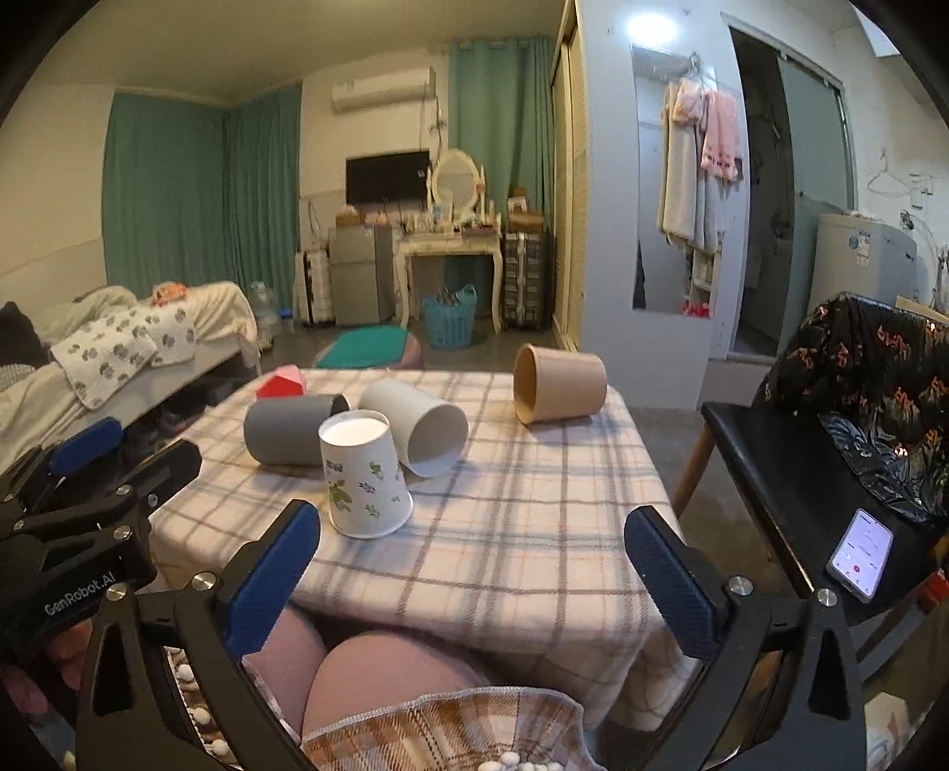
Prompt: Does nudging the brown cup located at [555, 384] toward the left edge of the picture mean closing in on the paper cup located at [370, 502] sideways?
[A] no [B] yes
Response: B

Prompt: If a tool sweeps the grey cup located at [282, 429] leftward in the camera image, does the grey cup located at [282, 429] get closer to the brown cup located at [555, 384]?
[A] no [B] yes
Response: A

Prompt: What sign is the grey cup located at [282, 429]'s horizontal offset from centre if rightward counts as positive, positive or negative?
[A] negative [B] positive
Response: A

